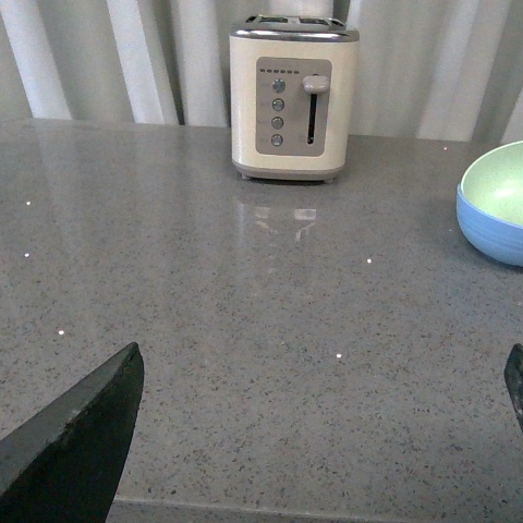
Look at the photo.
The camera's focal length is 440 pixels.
### would 600 mm of forward travel leave the gripper short of the blue bowl near (511, 244)
no

### Looking at the image, how far left or right of the fingertips is the blue bowl near (511, 244)? Answer in millimeters. No need to be exact.
right: 196

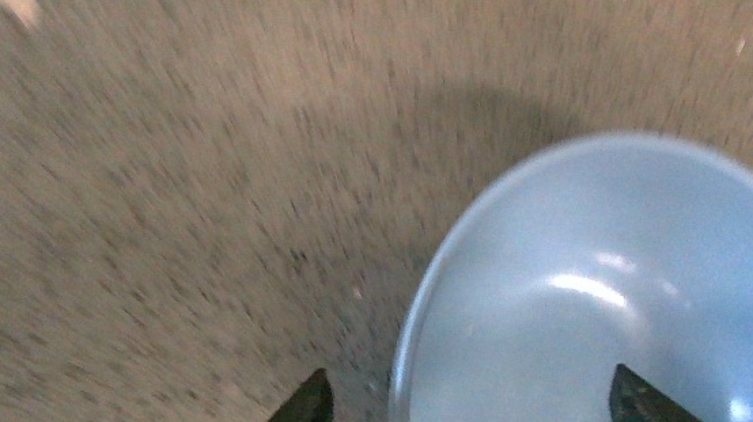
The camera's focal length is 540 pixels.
### would 200 mm of forward travel leave the gripper short of the blue bowl near (635, 250)
no

### Looking at the image, how far left or right of the fingertips is the blue bowl near (635, 250)? Answer in millimeters. No need to be exact.
right: 66

